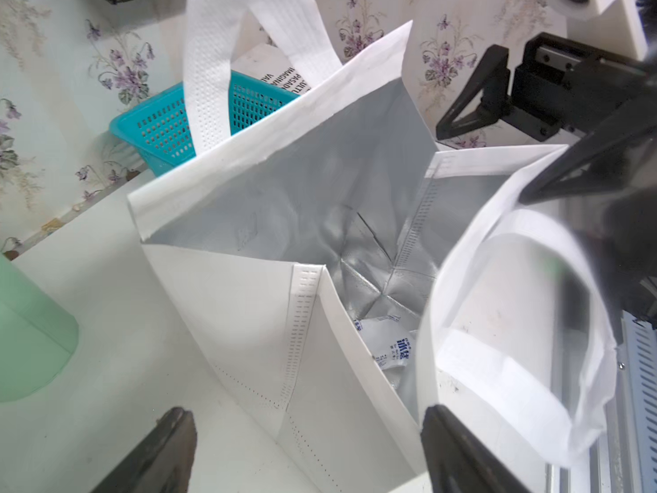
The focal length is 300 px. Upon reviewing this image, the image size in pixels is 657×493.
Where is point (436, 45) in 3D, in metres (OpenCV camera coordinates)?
(0.234, -0.411, 0.675)

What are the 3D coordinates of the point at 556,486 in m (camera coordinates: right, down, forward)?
(0.238, 0.236, 0.326)

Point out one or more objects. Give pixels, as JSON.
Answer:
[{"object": "ice pack", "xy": [387, 345]}, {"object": "bag", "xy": [240, 305]}]

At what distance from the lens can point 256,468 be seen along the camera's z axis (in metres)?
0.294

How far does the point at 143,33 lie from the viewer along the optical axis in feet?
1.625

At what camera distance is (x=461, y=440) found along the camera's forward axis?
7.8 cm

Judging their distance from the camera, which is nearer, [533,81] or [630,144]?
[630,144]

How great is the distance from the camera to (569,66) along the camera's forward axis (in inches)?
9.29

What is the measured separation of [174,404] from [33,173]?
1.268ft

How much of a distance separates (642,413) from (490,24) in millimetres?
648

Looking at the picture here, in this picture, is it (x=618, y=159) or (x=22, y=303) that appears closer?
(x=618, y=159)

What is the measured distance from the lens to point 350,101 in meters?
0.187

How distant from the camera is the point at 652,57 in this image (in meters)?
0.210

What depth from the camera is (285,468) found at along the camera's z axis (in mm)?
297

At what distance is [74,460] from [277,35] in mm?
389

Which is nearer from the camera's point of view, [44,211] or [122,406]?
[122,406]

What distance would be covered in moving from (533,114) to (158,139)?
528 millimetres

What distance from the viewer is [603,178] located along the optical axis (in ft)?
0.658
